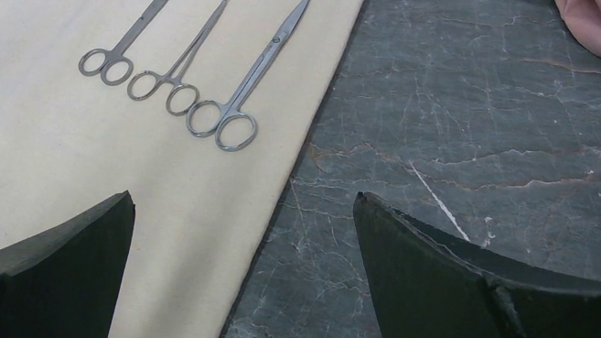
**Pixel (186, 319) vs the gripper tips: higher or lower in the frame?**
lower

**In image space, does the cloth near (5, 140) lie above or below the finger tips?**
above

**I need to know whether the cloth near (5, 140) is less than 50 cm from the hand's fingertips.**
yes

